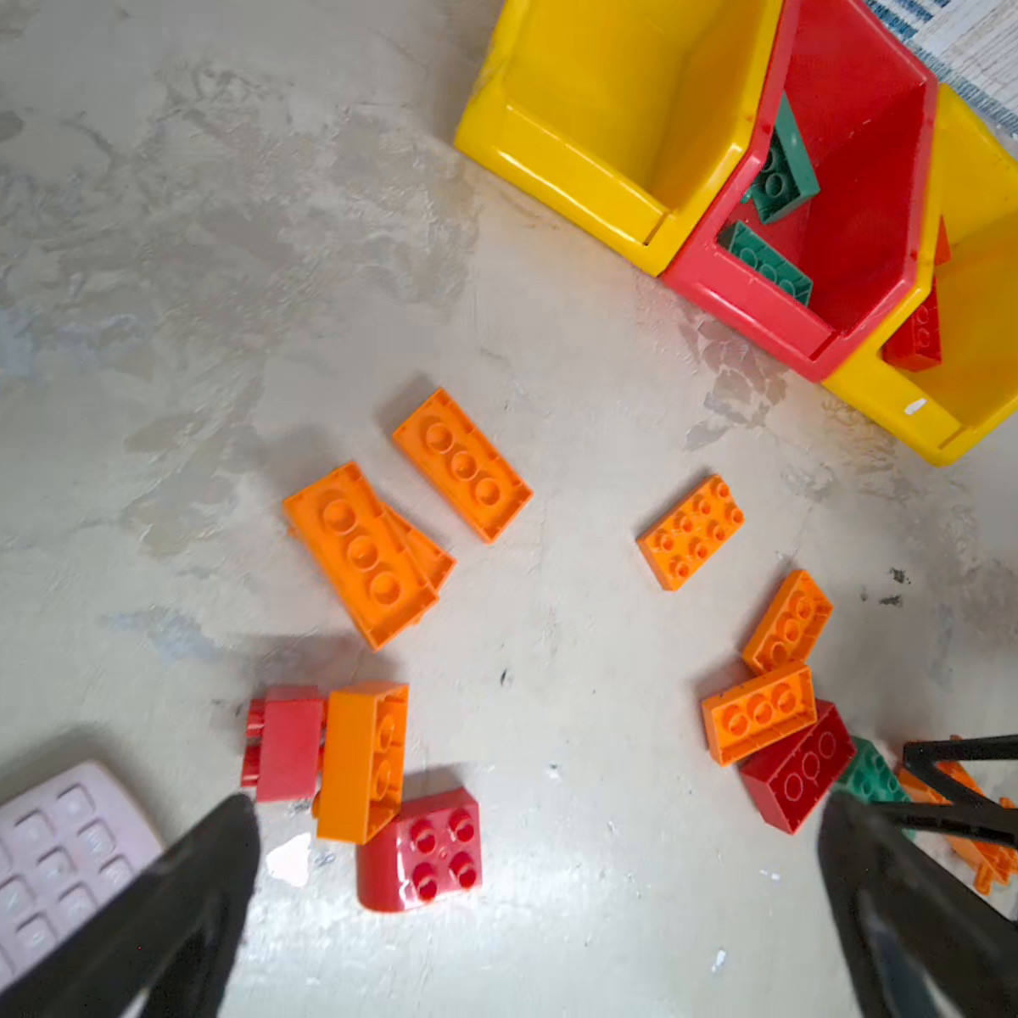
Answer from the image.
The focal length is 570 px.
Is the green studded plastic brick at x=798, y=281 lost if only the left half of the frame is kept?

yes

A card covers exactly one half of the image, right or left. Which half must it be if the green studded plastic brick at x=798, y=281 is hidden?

right

